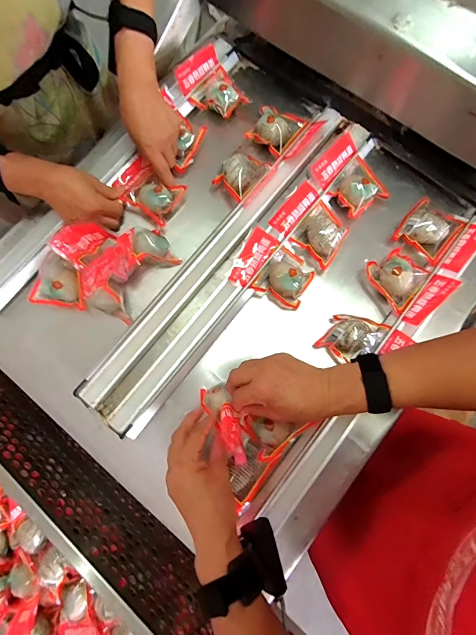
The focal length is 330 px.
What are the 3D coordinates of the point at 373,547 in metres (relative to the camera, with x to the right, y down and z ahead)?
(0.180, 0.306, 0.436)

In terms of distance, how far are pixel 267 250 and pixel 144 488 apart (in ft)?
1.29

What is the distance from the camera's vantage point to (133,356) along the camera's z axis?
0.49 metres

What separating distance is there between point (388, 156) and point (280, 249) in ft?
0.83

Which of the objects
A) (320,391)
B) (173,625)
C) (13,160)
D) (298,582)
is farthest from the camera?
(298,582)

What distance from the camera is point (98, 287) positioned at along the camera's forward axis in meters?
0.43

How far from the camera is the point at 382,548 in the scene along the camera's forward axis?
0.42 meters

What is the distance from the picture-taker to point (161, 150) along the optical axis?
48.4cm

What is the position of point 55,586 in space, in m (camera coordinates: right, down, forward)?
(-0.272, 0.401, 0.489)

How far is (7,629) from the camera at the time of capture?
51.3 cm

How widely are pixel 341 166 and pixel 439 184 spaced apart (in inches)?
6.38

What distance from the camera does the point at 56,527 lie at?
1.538 ft

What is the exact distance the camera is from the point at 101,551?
1.616 feet

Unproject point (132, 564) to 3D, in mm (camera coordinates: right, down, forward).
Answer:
(-167, 392, 520)

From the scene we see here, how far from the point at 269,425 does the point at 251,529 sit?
0.12 metres

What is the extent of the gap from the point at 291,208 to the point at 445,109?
0.795 feet

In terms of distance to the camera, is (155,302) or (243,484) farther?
(155,302)

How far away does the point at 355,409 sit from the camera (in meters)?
0.35

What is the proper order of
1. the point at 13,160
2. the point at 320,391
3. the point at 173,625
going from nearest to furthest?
1. the point at 320,391
2. the point at 13,160
3. the point at 173,625

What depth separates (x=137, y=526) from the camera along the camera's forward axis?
60.5 centimetres

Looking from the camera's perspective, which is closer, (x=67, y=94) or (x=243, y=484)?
(x=243, y=484)

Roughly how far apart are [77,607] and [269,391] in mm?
460

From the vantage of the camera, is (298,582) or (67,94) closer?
(67,94)
